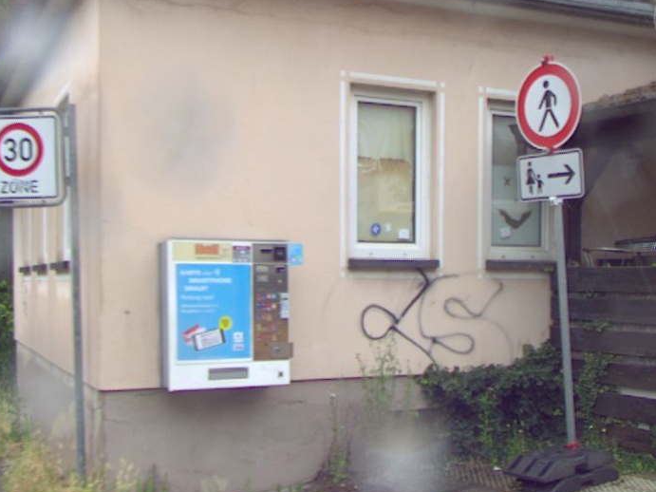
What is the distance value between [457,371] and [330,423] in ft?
3.81

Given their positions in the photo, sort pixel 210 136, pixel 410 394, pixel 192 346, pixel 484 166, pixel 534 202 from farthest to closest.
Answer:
1. pixel 534 202
2. pixel 484 166
3. pixel 410 394
4. pixel 210 136
5. pixel 192 346

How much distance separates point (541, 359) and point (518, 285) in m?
0.65

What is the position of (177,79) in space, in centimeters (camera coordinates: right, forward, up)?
(-110, 688, 116)

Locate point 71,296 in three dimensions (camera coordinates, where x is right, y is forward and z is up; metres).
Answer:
(-2.13, 7.73, -0.41)

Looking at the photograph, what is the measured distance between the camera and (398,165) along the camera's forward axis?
25.9 feet

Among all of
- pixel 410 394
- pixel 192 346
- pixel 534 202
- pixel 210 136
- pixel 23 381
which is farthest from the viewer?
pixel 23 381

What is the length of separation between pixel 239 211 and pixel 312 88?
112 cm

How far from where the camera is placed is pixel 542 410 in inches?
316

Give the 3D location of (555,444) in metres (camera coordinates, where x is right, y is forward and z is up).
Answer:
(1.88, 7.82, -1.58)

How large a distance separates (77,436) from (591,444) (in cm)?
418

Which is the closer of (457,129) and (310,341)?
(310,341)

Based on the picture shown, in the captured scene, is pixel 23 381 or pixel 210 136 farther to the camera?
pixel 23 381

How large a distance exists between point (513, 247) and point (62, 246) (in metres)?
4.01

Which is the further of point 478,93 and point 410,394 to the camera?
point 478,93

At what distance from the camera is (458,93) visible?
8.03m

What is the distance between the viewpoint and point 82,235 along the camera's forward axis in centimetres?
685

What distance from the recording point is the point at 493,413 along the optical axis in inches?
310

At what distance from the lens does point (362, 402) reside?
294 inches

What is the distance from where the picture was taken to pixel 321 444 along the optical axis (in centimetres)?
729

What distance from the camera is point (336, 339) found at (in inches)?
292

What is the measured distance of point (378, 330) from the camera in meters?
7.55

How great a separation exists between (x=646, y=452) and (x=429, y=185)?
267cm
